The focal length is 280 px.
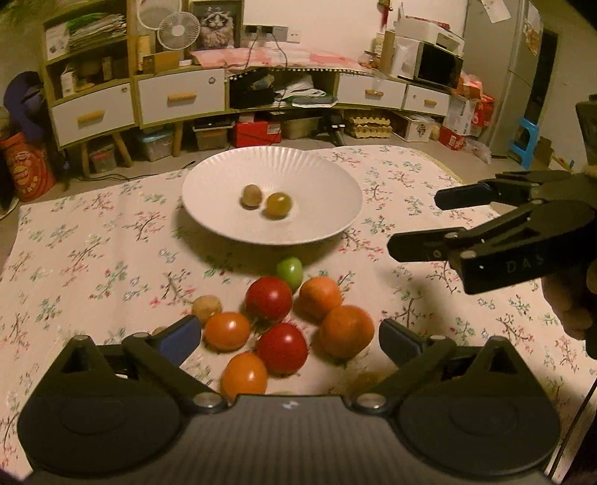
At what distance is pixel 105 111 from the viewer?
2.678 ft

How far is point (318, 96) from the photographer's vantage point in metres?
1.159

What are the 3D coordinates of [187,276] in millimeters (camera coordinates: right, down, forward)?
(-100, 20, 257)

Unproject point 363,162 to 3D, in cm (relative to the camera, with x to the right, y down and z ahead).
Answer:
(13.0, -16.4, 45.8)

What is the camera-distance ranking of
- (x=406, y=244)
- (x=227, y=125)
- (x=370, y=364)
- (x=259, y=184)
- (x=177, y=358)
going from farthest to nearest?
1. (x=227, y=125)
2. (x=259, y=184)
3. (x=370, y=364)
4. (x=406, y=244)
5. (x=177, y=358)

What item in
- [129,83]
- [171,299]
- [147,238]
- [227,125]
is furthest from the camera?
[227,125]

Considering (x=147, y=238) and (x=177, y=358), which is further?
(x=147, y=238)

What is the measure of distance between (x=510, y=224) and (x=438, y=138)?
1.976 m

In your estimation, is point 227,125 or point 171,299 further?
point 227,125

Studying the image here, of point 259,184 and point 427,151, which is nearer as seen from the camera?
point 259,184

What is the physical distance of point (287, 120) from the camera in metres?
1.240

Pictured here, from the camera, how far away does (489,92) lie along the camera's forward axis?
137.9cm

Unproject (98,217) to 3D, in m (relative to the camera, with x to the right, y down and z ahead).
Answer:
(-0.258, -0.051, 0.307)

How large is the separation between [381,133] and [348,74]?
0.454 meters

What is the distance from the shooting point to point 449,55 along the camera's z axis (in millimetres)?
1152

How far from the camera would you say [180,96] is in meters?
0.928

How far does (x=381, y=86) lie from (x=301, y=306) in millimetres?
1459

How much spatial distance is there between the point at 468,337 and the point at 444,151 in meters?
1.750

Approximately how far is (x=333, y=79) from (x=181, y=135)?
764mm

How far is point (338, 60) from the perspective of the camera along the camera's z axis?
1.115 metres

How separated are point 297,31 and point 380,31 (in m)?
0.564

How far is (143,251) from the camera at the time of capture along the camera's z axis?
274 mm

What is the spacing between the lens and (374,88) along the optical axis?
4.053 feet
